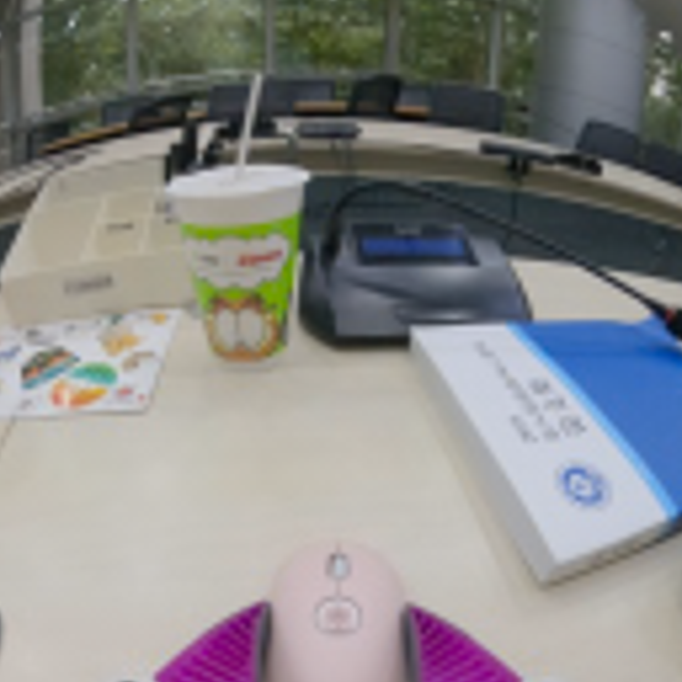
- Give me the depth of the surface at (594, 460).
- 23.2 centimeters
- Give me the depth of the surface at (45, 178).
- 124.7 centimeters
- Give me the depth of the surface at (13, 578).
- 17.6 centimeters
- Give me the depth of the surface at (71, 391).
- 30.9 centimeters
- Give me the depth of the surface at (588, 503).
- 20.6 centimeters
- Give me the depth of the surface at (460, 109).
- 265.2 centimeters
